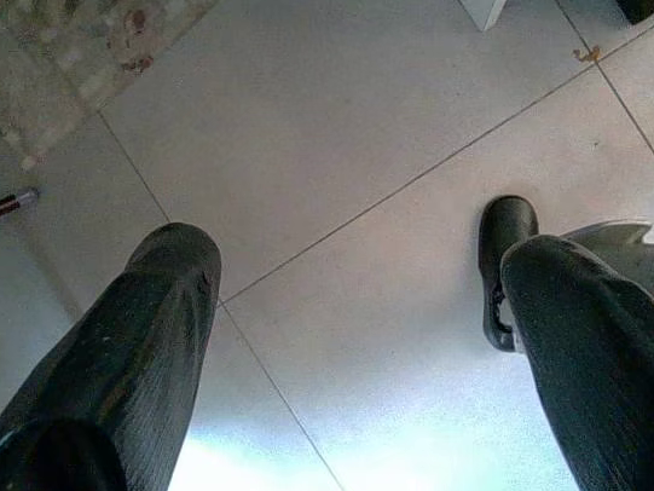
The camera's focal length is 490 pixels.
Q: Can you estimate how far the tiled floor near 339,111 is from the point at 21,110? A rough figure will do.
A: 502 millimetres
Q: How far off is the tiled floor near 339,111 from whoever took this picture? A rough figure will do.
A: 635 millimetres
Q: Tell me the distance between the camera and the point at 143,75. A rough figure will do.
A: 694 millimetres
